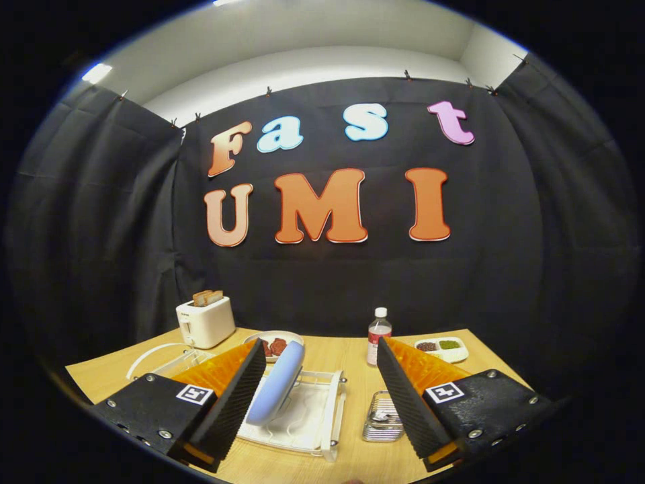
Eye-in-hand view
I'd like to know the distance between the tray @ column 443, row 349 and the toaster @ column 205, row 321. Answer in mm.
around 703 mm
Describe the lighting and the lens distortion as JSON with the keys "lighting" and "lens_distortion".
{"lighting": "bright indoor lighting from overhead", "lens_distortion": "strong fisheye with dark corners"}
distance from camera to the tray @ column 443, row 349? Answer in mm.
around 474 mm
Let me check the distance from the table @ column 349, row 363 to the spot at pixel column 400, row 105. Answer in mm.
around 1066 mm
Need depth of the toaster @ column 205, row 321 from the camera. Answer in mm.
around 565 mm
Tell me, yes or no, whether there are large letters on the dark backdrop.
Yes, there are large colourful letters on the dark backdrop.
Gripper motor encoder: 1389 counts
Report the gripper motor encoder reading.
1389 counts
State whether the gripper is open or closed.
The gripper is open.
